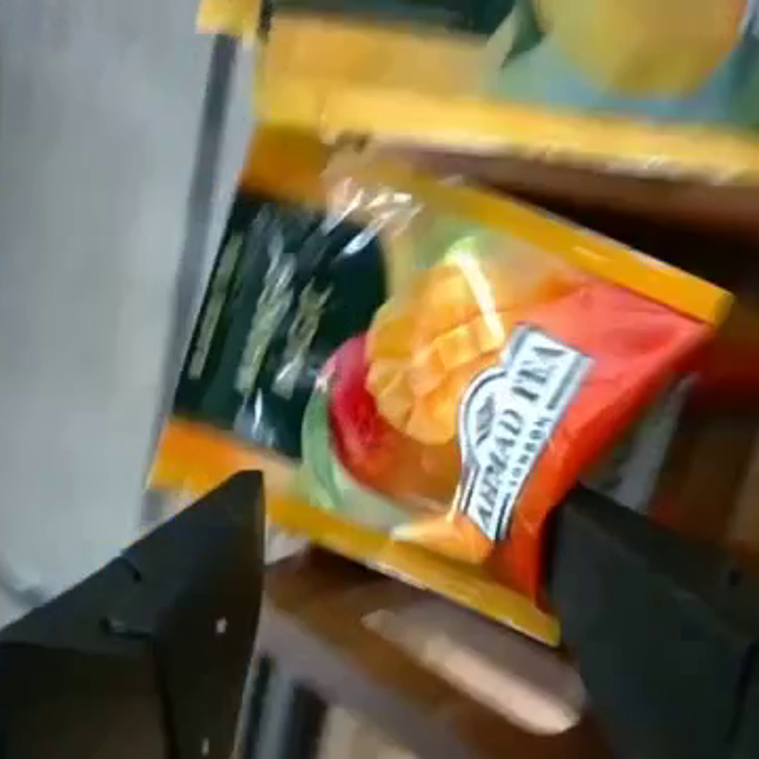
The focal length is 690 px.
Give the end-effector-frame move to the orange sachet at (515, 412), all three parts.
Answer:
0.015 m to the right; 0.016 m up; 0.001 m forward
